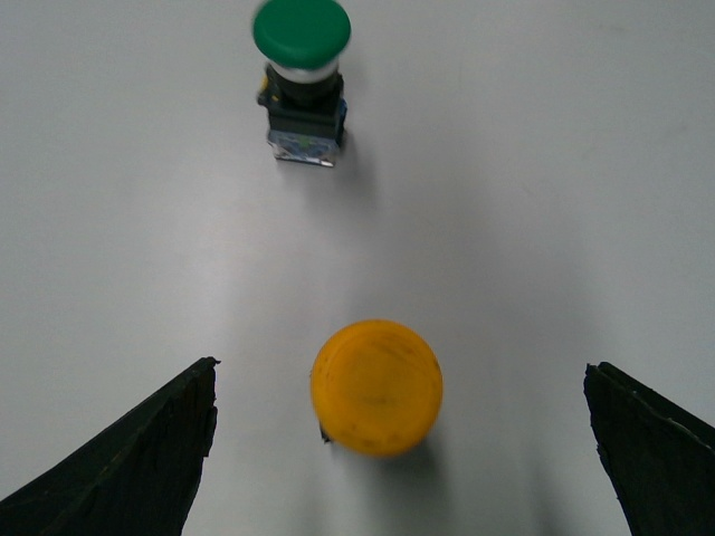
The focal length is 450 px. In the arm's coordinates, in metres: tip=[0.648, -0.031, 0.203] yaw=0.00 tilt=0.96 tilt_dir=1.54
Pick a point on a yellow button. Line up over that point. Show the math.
Yellow button: pixel (377, 386)
Going straight down, the gripper lands at: (382, 390)
Gap right in the image ≈ -0.002 m
Gap up in the image ≈ 0.001 m
Image right, in the arm's axes = (cos(yaw), sin(yaw)) = (cos(0.00), sin(0.00)) = (1.000, 0.000)
Image up, in the arm's axes = (-sin(yaw), cos(yaw)) = (0.000, 1.000)
Move = gap right · image right + gap up · image up = -0.002 · (1.000, 0.000) + 0.001 · (0.000, 1.000) = (-0.002, 0.001) m
Target = tip + move = (0.648, -0.031) + (-0.002, 0.001) = (0.646, -0.030) m
Distance to move = √((-0.002)² + 0.001²) = 0.002 m
Lined up already (within 0.02 m)? 0.002 < 0.02, so yes
